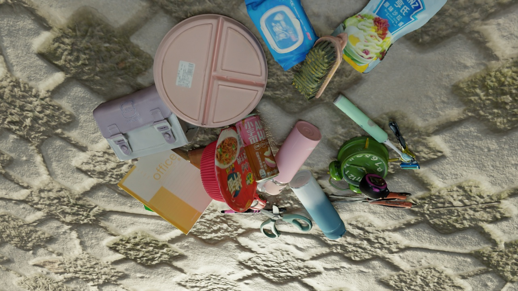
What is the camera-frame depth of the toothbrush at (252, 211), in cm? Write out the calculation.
Edges: (220, 211), (286, 209)
True span parallel to the image plane: about 18.3 cm
Span in the image = sqrt((286 - 220)^2 + (211 - 209)^2) = 66 px
Focal length: about 370 px
Depth = focal length * true span / span in the image = 370 * 18.3 / 66 = 102.6 cm
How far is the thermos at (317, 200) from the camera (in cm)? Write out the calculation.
Edges: (296, 173), (341, 237)
True span parallel to the image plane: about 20.0 cm
Span in the image = sqrt((341 - 296)^2 + (237 - 173)^2) = 78 px
Depth = focal length * true span / span in the image = 370 * 20.0 / 78 = 94.9 cm
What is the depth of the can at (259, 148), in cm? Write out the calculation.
Edges: (246, 116), (269, 179)
True span parallel to the image plane: about 14.9 cm
Span in the image = sqrt((269 - 246)^2 + (179 - 116)^2) = 67 px
Depth = focal length * true span / span in the image = 370 * 14.9 / 67 = 82.3 cm
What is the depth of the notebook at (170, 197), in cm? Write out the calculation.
Edges: (136, 161), (205, 210)
True span parallel to the image plane: about 20.1 cm
Span in the image = sqrt((205 - 136)^2 + (210 - 161)^2) = 85 px
Depth = focal length * true span / span in the image = 370 * 20.1 / 85 = 87.5 cm
